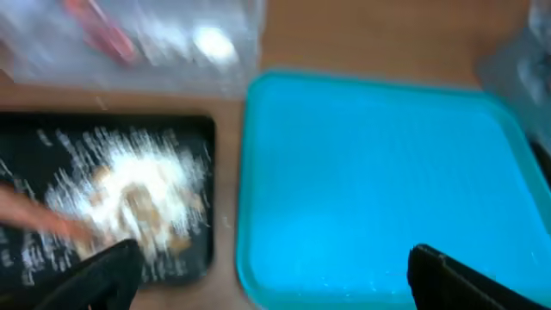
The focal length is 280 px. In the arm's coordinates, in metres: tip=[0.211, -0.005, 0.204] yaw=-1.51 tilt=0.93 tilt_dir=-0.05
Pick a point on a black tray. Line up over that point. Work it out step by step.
Black tray: at (33, 158)
Where the gripper would land: (244, 281)
Offset right in the image ~ -0.239 m
Offset up in the image ~ 0.120 m
Image right, in the arm's axes = (cos(yaw), sin(yaw)) = (cos(-1.51), sin(-1.51)) = (0.061, -0.998)
Image up, in the arm's axes = (-sin(yaw), cos(yaw)) = (0.998, 0.061)
Move = offset right * image right + offset up * image up = -0.239 * (0.061, -0.998) + 0.120 * (0.998, 0.061) = (0.105, 0.246) m
Target = tip + move = (0.211, -0.005) + (0.105, 0.246) = (0.316, 0.241) m
Length of the move = sqrt(0.105**2 + 0.246**2) = 0.267 m
Lined up to begin with (within 0.02 m)? 0.267 >= 0.02, so no
